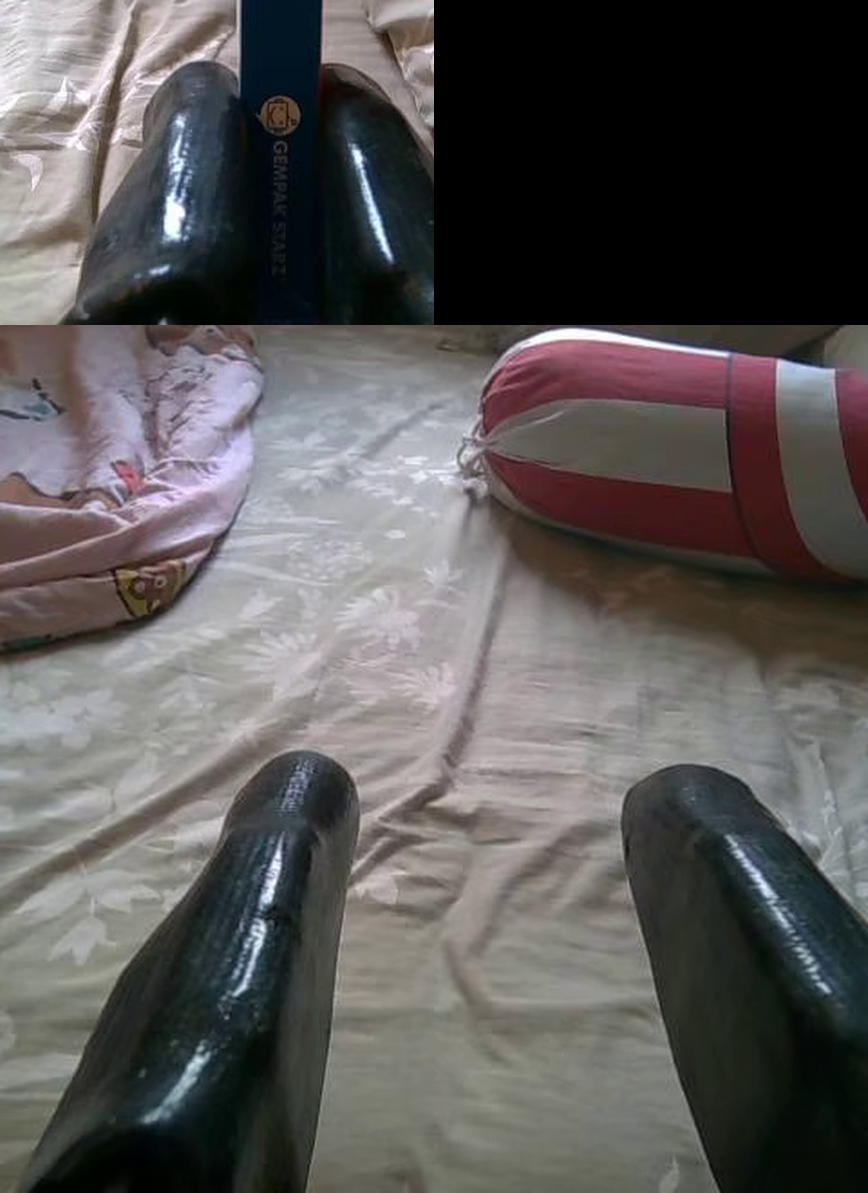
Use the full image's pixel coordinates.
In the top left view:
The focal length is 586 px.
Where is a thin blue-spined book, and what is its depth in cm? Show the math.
Position in the image: (281, 7)
Opposite edges: (239, 73), (318, 73)
Apparent size = 318 - 239 = 79 px
Real size ~ 1.0 cm
Distance = focal length * real size / apparent size = 586 * 1.0 / 79 = 7.4 cm
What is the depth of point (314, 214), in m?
0.077
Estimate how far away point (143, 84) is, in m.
0.484
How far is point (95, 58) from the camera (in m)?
0.503
